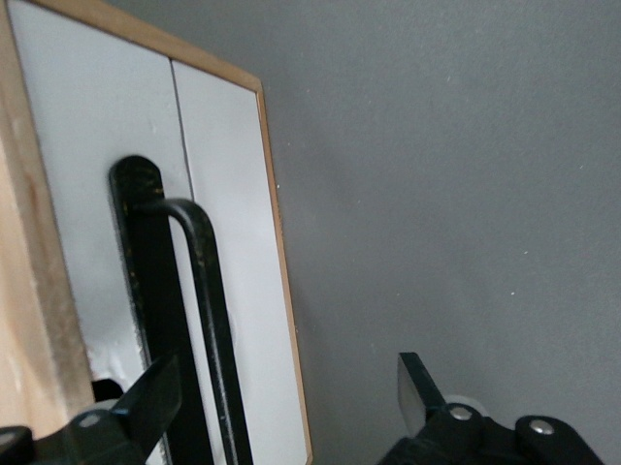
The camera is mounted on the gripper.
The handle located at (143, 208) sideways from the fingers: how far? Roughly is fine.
Left by 6 cm
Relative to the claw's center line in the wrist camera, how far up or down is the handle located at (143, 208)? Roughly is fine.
Up by 7 cm
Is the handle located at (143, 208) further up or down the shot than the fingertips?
Up
